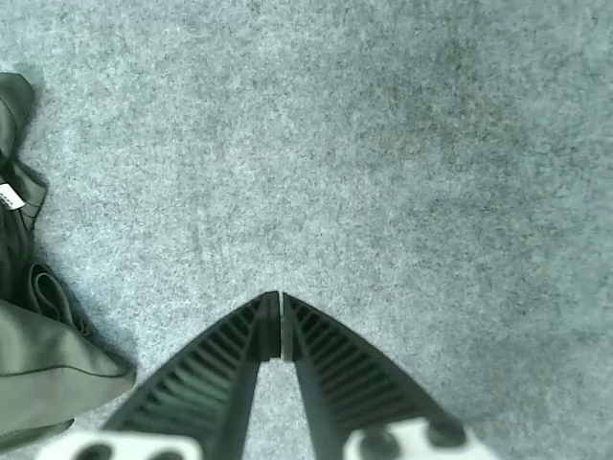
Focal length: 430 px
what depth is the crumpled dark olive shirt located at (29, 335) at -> 22.2 centimetres
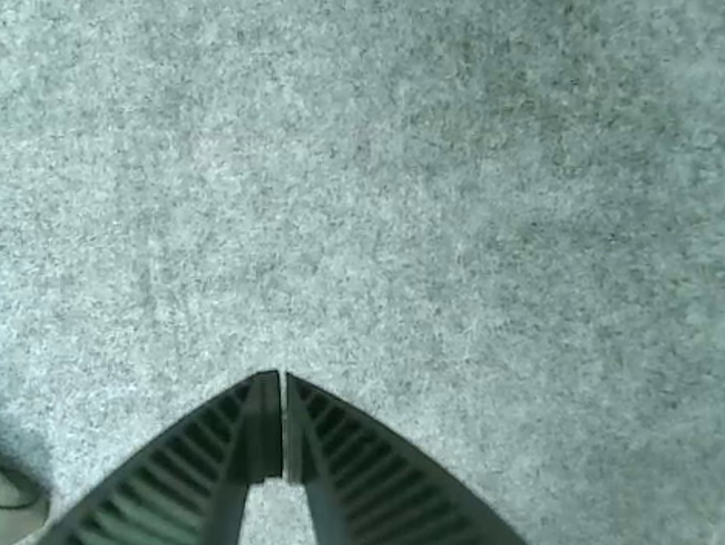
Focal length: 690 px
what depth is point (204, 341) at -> 24.7 centimetres
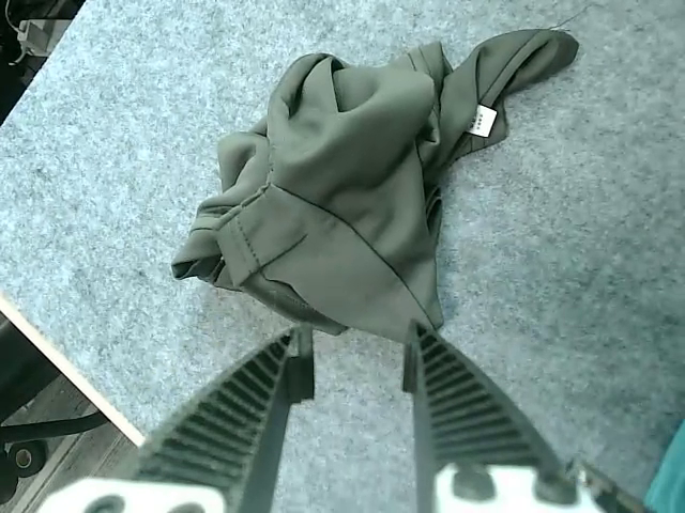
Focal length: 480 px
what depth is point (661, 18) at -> 26.3 centimetres
